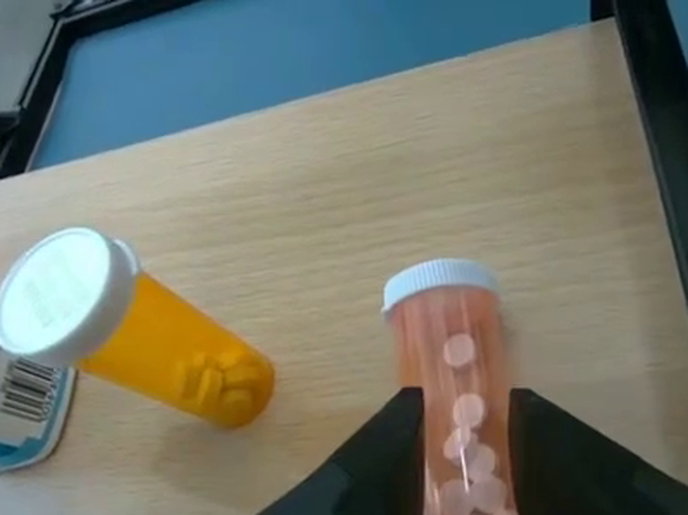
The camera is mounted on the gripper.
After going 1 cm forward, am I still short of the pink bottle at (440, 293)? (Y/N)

Y

